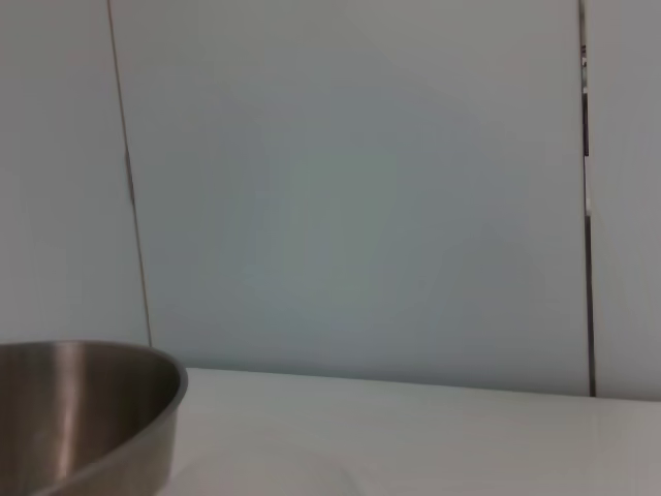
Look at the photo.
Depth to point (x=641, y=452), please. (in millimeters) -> Maybe 388 millimeters.
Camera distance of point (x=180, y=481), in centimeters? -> Roughly 38.9 centimeters from the viewpoint.
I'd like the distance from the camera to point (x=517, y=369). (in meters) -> The depth is 0.488 meters.
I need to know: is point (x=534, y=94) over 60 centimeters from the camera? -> No
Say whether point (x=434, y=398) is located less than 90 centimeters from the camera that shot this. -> Yes
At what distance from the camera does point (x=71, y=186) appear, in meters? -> 0.625 meters.
